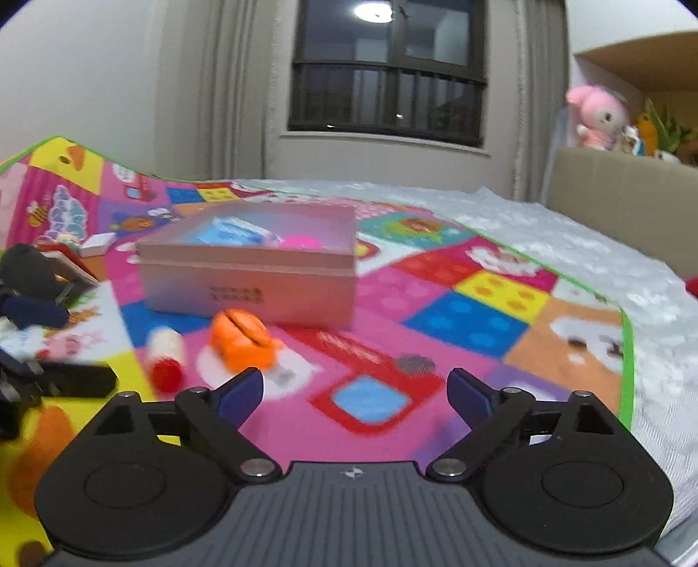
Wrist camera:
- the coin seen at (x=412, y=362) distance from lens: 0.2m.
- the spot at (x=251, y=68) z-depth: 1.7m.
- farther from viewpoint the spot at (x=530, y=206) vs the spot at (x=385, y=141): The spot at (x=385, y=141).
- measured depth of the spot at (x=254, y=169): 2.0m.
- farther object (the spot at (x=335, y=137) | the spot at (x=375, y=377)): The spot at (x=335, y=137).
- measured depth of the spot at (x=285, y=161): 2.1m.
